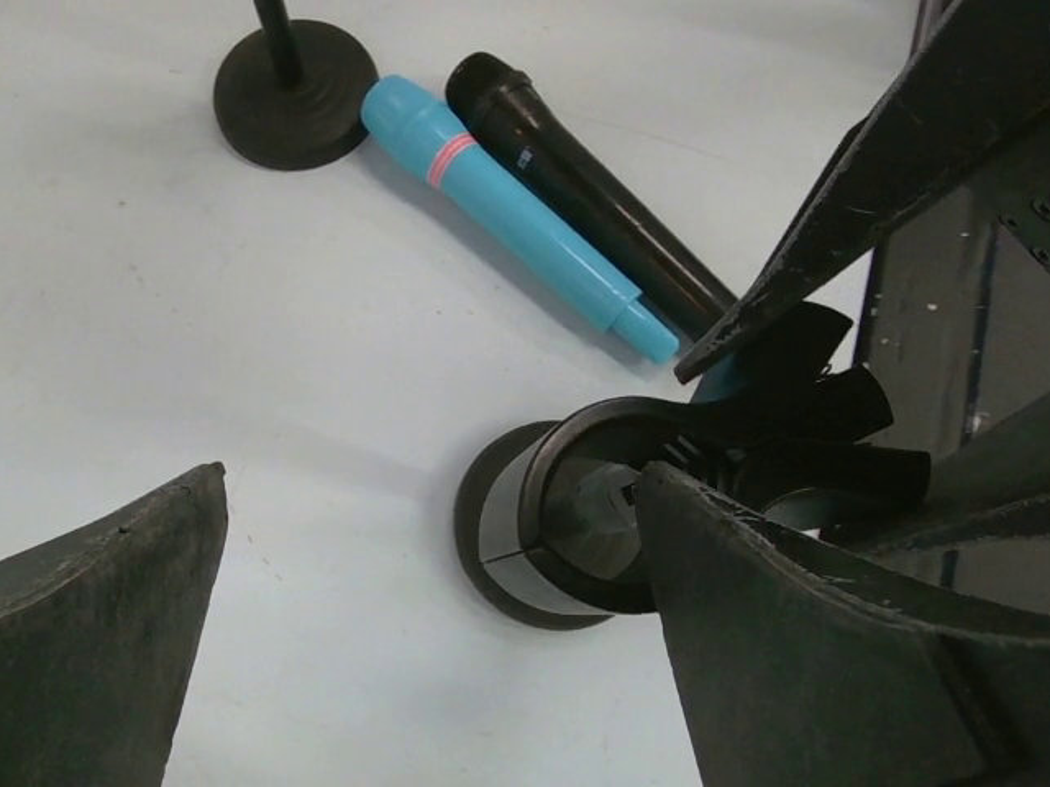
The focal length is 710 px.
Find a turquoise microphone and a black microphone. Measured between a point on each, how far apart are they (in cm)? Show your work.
Turquoise microphone: at (414, 123), depth ~ 41.1 cm
Black microphone: at (501, 110), depth ~ 41.2 cm
Offset in the image plane ~ 5.2 cm
Depth offset = 41.2 - 41.1 = 0.1 cm
Total distance = sqrt(offset in the image plane**2 + depth offset**2) = sqrt(5.2**2 + 0.1**2) = 5.2 cm
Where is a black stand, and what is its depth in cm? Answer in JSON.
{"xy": [299, 74], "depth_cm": 44.6}
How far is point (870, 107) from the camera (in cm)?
45.2
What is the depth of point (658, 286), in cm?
39.5
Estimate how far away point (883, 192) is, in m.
0.127
